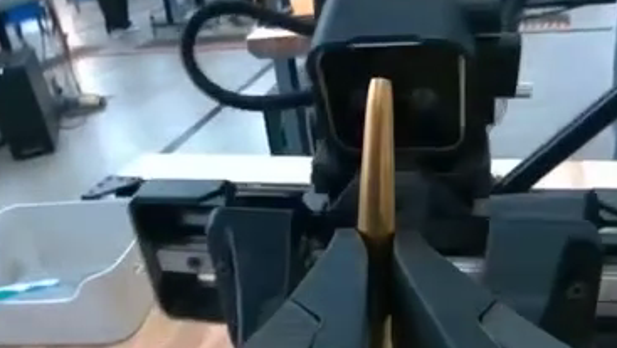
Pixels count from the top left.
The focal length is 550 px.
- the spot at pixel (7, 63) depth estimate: 3.36 m
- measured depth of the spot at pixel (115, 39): 5.60 m
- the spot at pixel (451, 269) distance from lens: 0.09 m
